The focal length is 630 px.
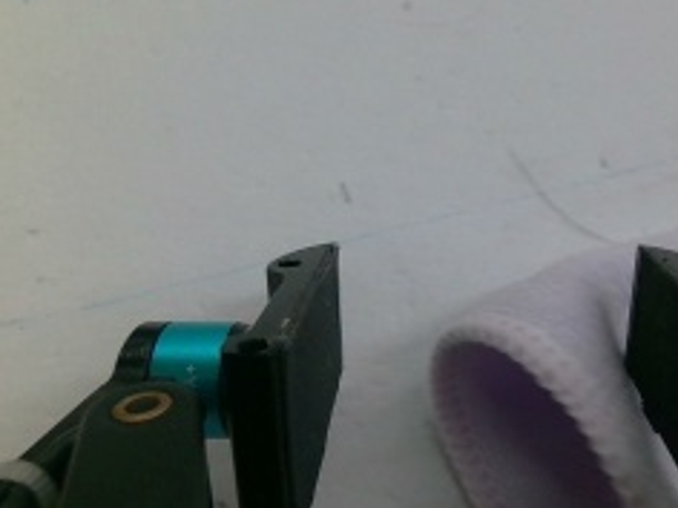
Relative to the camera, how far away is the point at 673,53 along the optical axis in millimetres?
177

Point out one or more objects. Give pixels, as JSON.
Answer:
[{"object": "towel", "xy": [564, 423]}]

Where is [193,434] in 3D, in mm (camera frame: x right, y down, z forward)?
(-14, 18, 64)

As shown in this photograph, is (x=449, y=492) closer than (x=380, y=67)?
Yes

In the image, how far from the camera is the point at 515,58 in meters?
0.168

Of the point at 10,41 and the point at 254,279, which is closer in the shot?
the point at 254,279

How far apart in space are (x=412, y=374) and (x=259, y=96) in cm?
8.0

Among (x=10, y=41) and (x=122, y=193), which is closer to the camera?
(x=122, y=193)

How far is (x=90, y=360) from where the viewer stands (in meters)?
0.111

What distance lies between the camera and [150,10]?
0.540ft

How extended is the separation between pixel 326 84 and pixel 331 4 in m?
0.033

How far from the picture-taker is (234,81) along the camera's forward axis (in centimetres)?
15.2

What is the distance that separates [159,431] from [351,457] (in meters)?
0.047

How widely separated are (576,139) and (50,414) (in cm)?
12.7

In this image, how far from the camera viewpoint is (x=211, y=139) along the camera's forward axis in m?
0.142

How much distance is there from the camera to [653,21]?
0.185m

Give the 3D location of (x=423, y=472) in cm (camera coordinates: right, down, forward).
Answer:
(1.4, 3.7, 10.3)

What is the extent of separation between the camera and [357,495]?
10.0cm
